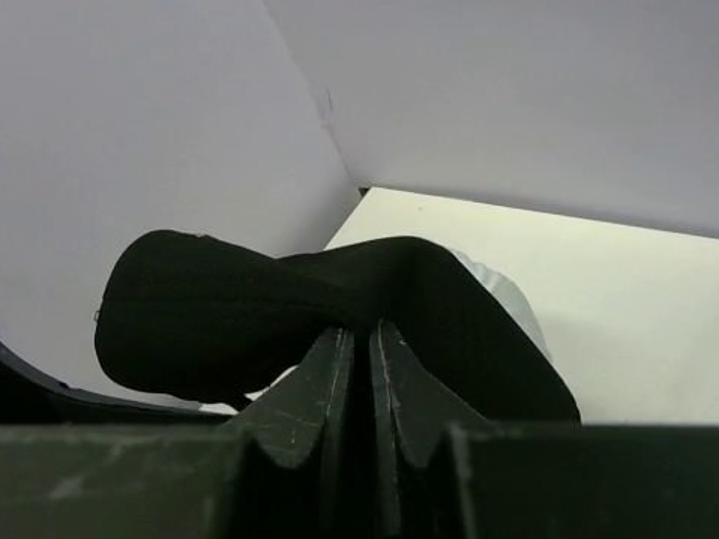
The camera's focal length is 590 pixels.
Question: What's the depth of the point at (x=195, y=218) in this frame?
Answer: ~767mm.

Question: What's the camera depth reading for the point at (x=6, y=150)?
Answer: ~576mm.

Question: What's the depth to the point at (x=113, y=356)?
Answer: ~175mm.

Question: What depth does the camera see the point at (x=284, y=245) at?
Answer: ~901mm.

